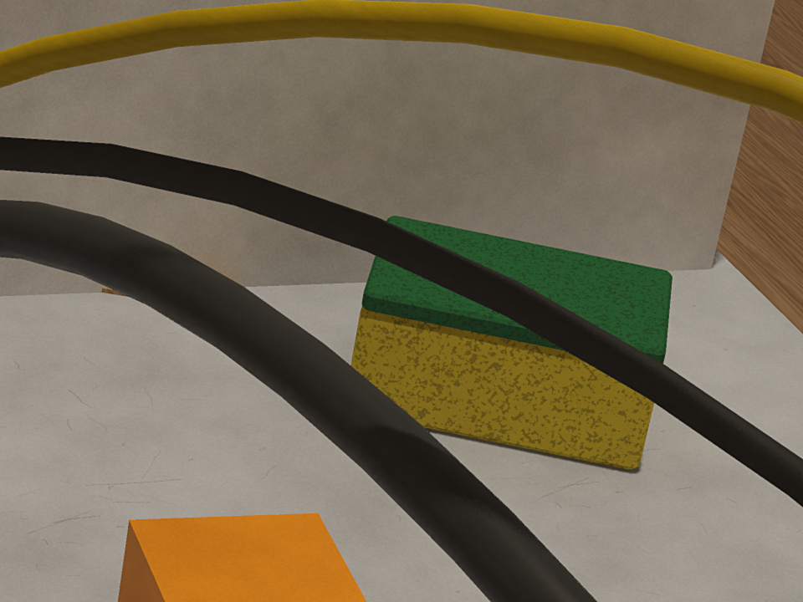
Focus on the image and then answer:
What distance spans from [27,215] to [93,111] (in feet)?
0.857

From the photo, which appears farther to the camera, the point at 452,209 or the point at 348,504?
the point at 452,209

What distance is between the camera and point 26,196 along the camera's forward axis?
83.5cm

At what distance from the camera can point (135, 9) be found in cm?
82.0

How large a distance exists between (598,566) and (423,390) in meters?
0.082

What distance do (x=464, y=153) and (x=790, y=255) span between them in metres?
2.023

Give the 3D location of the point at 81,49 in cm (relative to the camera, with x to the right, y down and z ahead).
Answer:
(-5.5, -4.4, 48.1)

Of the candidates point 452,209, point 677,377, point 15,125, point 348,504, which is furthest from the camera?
point 452,209

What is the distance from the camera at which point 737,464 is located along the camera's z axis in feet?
2.721

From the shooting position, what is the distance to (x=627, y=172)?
91.8 centimetres

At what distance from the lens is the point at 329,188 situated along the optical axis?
876mm

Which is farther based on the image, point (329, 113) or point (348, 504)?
point (329, 113)

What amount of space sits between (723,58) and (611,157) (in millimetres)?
500

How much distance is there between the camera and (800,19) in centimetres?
354.0

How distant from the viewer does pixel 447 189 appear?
89.3cm

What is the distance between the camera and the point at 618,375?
0.436 m

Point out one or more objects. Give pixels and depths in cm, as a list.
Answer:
- sponge (504, 362): 80.3 cm

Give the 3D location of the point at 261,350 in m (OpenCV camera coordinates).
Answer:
(-0.025, 0.009, 0.497)
